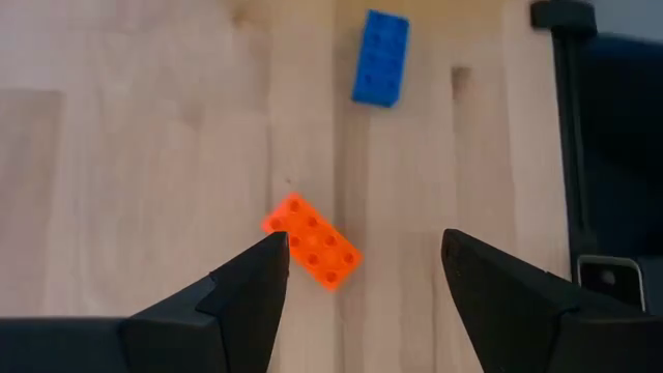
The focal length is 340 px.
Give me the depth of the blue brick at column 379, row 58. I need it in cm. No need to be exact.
It's 23 cm away.
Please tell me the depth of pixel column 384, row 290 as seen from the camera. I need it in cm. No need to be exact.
Somewhere near 24 cm.
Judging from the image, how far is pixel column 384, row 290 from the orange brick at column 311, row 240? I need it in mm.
Looks like 66 mm.
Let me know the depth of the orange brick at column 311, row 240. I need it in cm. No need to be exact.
It's 21 cm away.
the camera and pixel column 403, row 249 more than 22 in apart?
No
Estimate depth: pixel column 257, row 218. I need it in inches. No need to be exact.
Close to 9 in.
